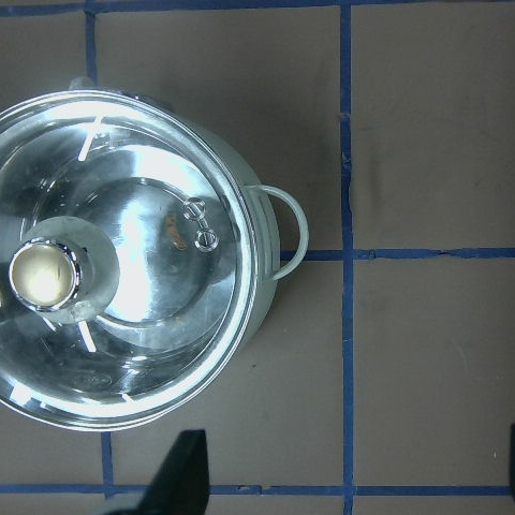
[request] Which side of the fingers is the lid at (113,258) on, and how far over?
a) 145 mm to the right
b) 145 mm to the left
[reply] b)
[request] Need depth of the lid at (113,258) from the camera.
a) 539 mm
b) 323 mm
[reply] b)
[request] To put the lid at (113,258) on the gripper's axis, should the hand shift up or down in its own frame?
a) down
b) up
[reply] b)
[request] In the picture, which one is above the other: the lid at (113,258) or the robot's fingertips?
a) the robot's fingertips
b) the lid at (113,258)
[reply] b)
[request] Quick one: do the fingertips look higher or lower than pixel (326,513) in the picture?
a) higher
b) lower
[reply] a)
